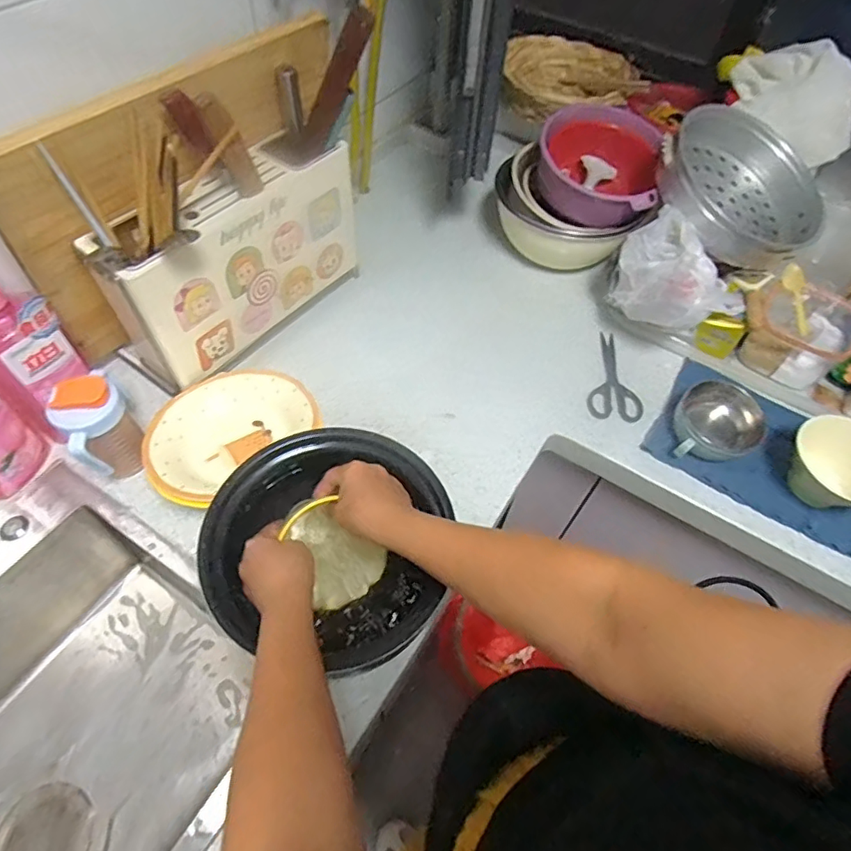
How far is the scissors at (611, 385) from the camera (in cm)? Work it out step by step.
Opposite edges: (603, 332), (603, 419)
Physical size across the line of sight ≈ 13.4 cm
Size in pixels = 419 − 332 = 87 px
Focal length ≈ 540 px
Depth = focal length × physical size / size in pixels = 540 × 13.4 / 87 = 83.2 cm
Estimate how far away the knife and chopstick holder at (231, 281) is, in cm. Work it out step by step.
Opposite edges: (92, 276), (348, 149)
Physical size across the line of sight ≈ 38.7 cm
Size in pixels = √((348 − 92)² + (276 − 149)²) = 286 px
Depth = focal length × physical size / size in pixels = 540 × 38.7 / 286 = 73.1 cm
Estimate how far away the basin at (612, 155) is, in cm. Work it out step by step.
Opposite edges: (537, 165), (658, 165)
Physical size across the line of sight ≈ 19.5 cm
Size in pixels = 658 − 537 = 121 px
Depth = focal length × physical size / size in pixels = 540 × 19.5 / 121 = 87.0 cm
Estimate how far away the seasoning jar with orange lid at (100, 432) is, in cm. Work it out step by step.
Opposite edges: (65, 379), (131, 476)
Physical size across the line of sight ≈ 13.9 cm
Size in pixels = √((131 − 65)² + (476 − 379)²) = 117 px
Depth = focal length × physical size / size in pixels = 540 × 13.9 / 117 = 64.2 cm
